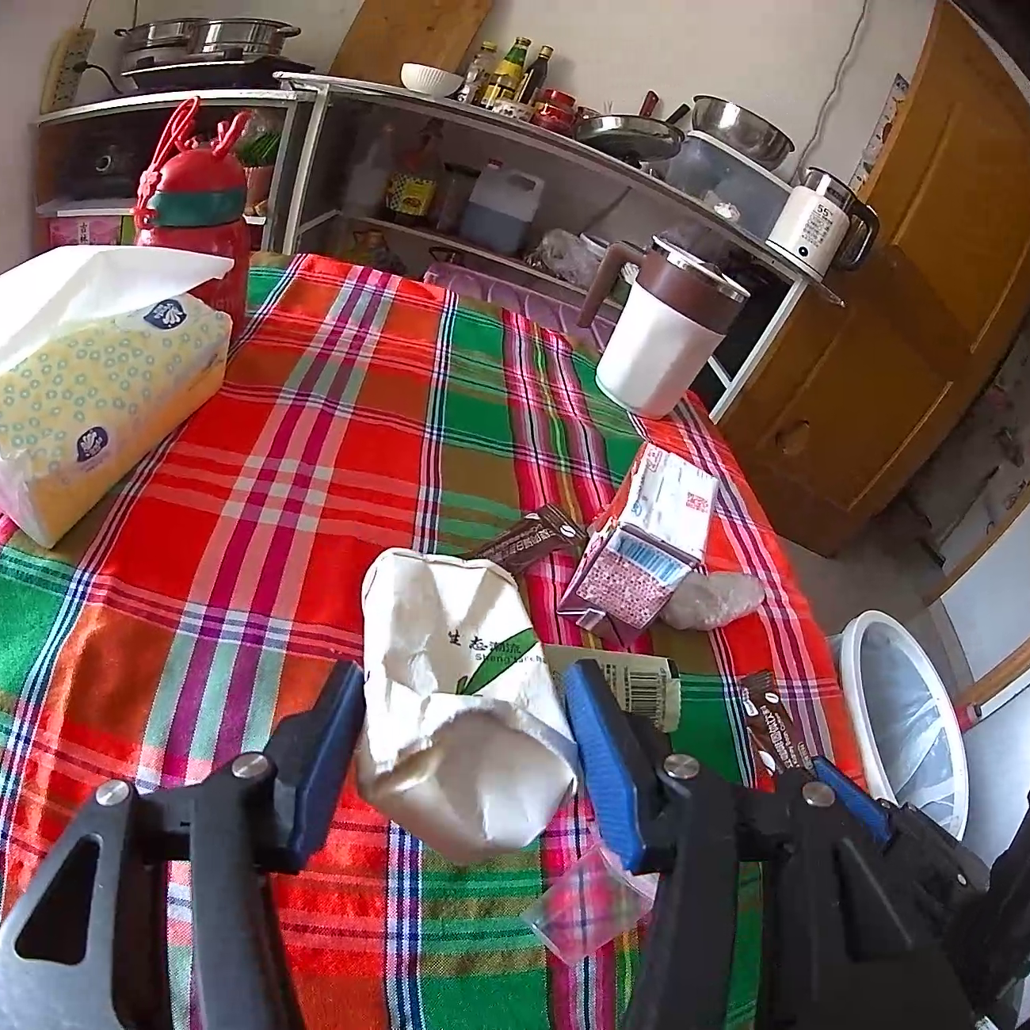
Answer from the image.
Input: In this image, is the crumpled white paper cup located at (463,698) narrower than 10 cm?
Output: Yep
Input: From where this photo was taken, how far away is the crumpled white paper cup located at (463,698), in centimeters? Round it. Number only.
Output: 10
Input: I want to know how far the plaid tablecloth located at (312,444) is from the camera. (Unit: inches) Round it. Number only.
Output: 9
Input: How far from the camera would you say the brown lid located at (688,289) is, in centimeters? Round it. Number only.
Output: 29
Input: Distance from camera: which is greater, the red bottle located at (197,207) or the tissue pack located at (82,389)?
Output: red bottle
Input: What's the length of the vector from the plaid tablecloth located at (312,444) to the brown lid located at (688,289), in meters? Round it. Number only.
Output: 0.28
